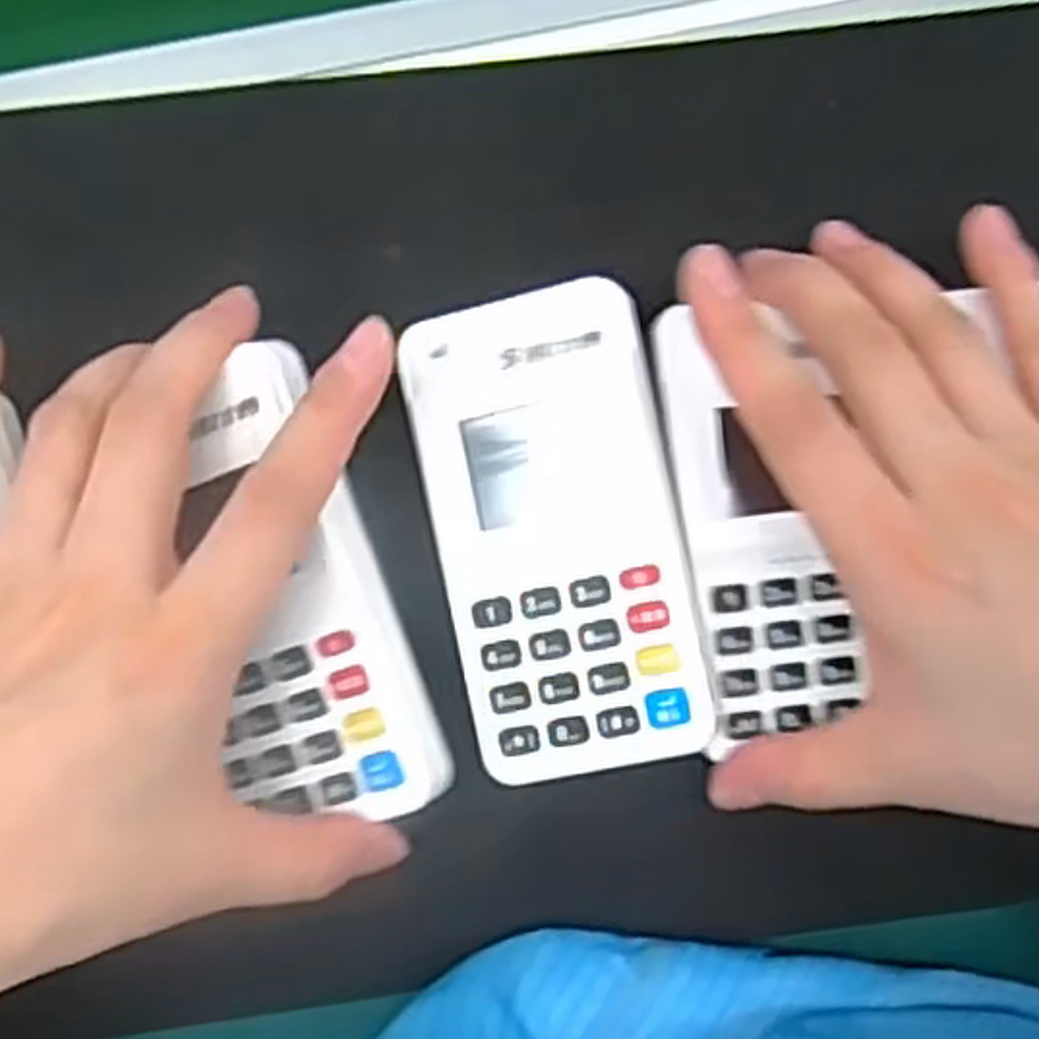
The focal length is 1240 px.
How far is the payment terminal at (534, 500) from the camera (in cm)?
32.4
